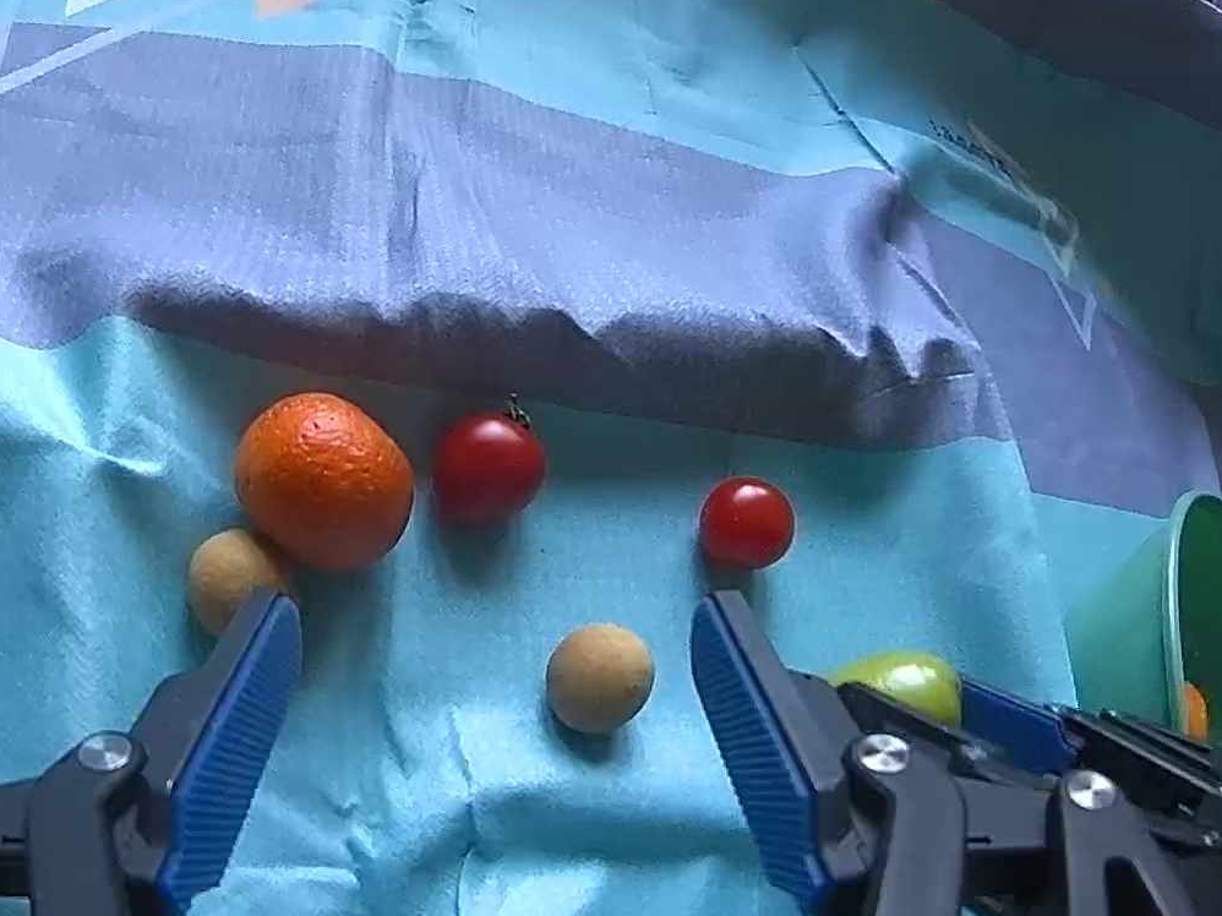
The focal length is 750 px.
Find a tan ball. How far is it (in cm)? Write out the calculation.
Pixel: (596, 676)
Endpoints: (546, 679), (653, 679)
Span in the image = 653 − 546 = 107 px
Real span ≈ 2.6 cm
Distance = focal length × real span / span in the image = 750 × 2.6 / 107 = 18.2 cm
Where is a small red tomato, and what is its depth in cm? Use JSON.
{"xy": [746, 517], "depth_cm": 20.4}
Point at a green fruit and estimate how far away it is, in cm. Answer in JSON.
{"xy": [922, 682], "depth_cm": 16.9}
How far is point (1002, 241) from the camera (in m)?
0.378
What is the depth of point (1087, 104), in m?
0.457
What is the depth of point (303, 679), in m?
0.166
